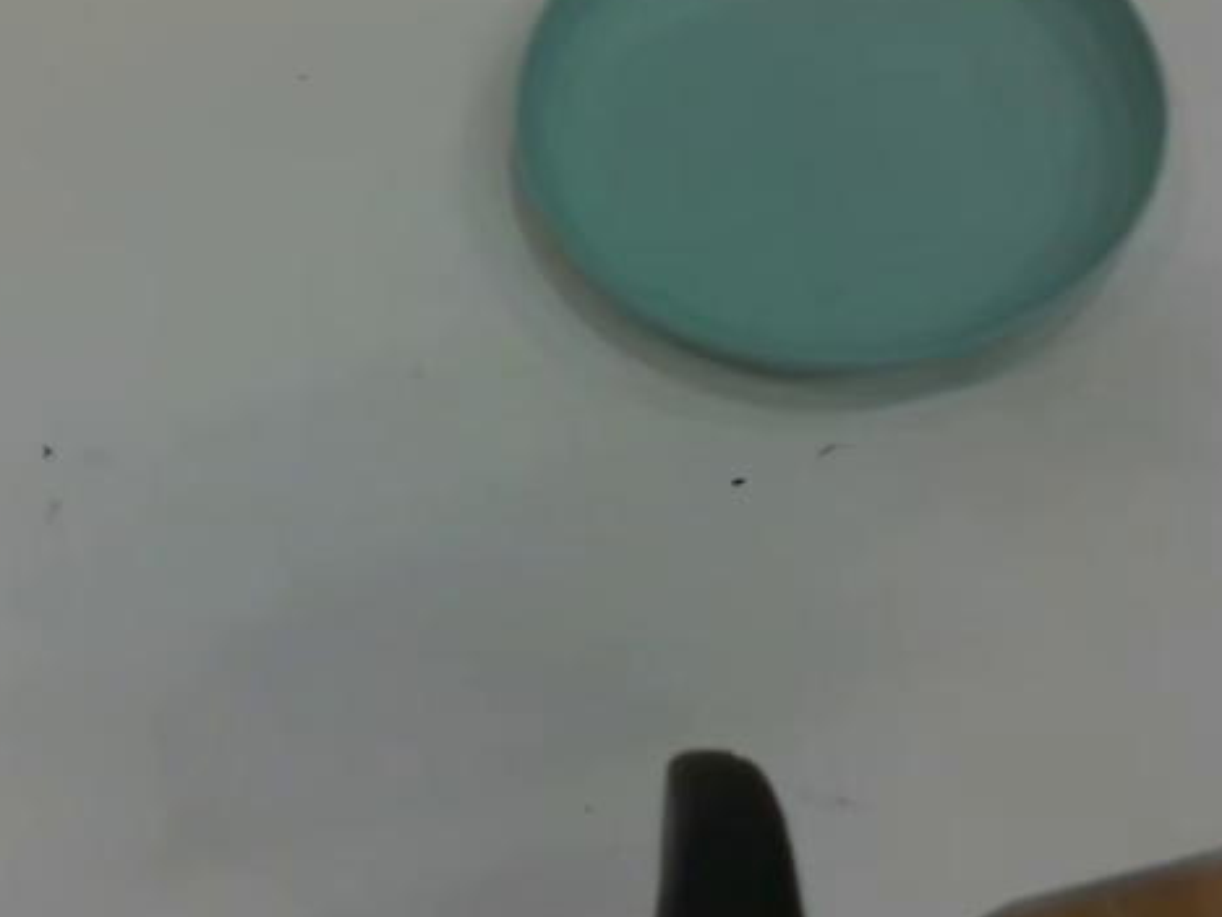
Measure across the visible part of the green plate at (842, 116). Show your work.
True span ≈ 20.4 cm
Opposite edges: (518, 118), (1165, 118)
Apparent span = 1165 − 518 = 647 px
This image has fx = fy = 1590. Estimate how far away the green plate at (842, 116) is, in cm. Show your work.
Depth = focal length × true span ÷ apparent span = 1590 × 20.4 ÷ 647 = 50.1 cm
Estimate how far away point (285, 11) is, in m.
0.571
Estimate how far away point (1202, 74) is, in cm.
52.3
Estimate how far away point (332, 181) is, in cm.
53.6
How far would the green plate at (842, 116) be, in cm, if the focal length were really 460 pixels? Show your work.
Depth = focal length × true span ÷ apparent span = 460 × 20.4 ÷ 647 = 14.5 cm
